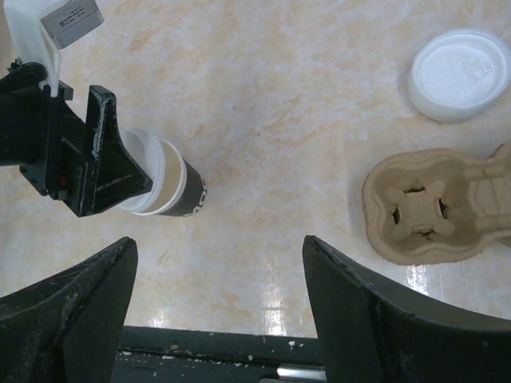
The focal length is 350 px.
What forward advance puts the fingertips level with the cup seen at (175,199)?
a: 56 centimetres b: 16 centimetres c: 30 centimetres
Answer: b: 16 centimetres
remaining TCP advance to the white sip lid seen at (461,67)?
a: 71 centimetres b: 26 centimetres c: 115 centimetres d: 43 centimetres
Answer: b: 26 centimetres
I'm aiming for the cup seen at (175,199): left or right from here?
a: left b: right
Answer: a: left
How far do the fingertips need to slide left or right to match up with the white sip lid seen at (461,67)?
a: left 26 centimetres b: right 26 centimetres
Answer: b: right 26 centimetres
